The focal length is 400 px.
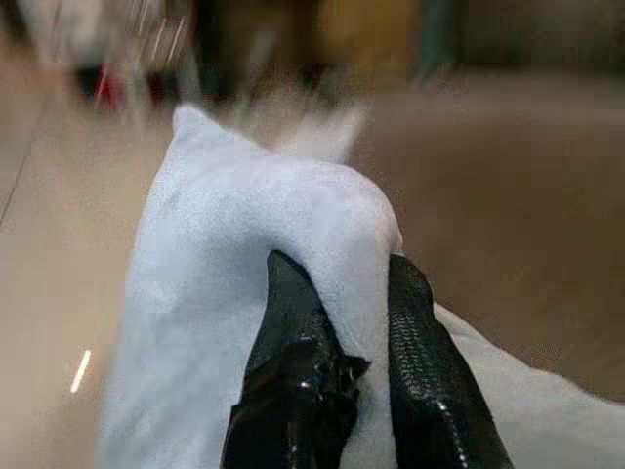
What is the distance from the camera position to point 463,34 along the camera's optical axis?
37.72 inches

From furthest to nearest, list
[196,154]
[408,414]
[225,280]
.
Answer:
[196,154] > [225,280] > [408,414]

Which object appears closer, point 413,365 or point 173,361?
point 413,365

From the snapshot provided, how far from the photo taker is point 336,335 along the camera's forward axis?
0.061 m

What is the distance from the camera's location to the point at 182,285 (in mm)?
117

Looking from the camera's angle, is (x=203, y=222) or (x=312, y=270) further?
(x=203, y=222)

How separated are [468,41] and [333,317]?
1.065 m

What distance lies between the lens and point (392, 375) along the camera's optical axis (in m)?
0.060

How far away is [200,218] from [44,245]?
0.934 m

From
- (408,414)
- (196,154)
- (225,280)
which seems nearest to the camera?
(408,414)

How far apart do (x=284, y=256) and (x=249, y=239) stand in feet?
0.060

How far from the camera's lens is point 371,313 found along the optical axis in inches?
2.44

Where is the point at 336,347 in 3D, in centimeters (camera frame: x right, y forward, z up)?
(0.3, 5.9, -1.7)

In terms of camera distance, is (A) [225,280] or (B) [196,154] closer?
(A) [225,280]

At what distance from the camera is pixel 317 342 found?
59 mm

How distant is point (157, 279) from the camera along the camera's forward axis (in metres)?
0.124

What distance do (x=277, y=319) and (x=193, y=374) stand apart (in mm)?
63

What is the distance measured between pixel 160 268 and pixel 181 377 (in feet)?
0.109

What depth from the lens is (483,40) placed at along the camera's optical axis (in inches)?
36.22

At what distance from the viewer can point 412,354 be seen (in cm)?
6.0

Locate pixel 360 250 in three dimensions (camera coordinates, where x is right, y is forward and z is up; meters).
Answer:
(0.007, 0.065, -0.003)

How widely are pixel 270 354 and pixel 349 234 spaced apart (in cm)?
2.3

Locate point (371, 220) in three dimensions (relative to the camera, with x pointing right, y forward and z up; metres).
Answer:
(0.010, 0.071, 0.002)
